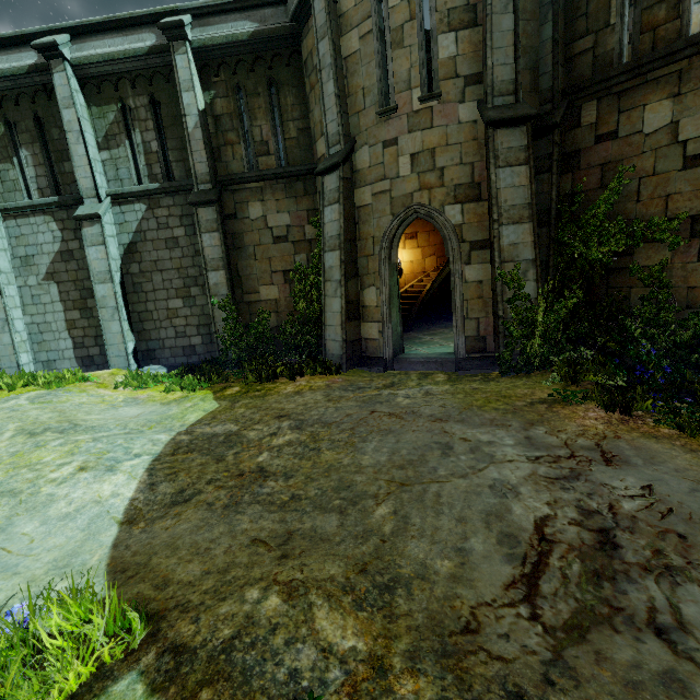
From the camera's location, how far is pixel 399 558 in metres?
3.05

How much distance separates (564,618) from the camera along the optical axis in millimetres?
2416

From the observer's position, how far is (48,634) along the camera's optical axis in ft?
8.05

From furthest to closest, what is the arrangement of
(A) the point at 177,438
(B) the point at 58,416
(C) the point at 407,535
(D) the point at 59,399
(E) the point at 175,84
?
(E) the point at 175,84 > (D) the point at 59,399 > (B) the point at 58,416 > (A) the point at 177,438 > (C) the point at 407,535

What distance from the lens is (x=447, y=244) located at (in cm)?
848

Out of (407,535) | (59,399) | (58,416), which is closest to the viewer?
(407,535)

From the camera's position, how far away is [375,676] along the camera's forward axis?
6.67 ft

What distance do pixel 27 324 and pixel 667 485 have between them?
1644 cm

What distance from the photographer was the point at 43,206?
11.2 meters

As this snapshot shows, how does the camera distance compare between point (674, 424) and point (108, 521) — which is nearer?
point (108, 521)

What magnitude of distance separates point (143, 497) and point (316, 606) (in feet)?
9.00

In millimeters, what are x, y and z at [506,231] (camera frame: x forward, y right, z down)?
(7473, 3351, -2534)

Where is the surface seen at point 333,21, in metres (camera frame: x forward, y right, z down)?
(8.43, -0.41, -7.92)

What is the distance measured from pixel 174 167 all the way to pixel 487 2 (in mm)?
9187

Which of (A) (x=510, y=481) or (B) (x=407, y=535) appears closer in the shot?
(B) (x=407, y=535)

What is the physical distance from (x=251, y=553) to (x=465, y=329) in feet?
22.5

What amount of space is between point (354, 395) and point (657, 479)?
4952mm

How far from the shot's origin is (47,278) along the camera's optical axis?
37.9ft

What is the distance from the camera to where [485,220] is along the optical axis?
8.05 metres

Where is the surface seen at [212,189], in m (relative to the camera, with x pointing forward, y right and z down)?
(10.56, -4.14, -4.84)

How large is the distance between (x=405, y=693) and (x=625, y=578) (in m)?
1.95

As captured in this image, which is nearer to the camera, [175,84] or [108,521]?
[108,521]

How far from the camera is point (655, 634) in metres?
2.23
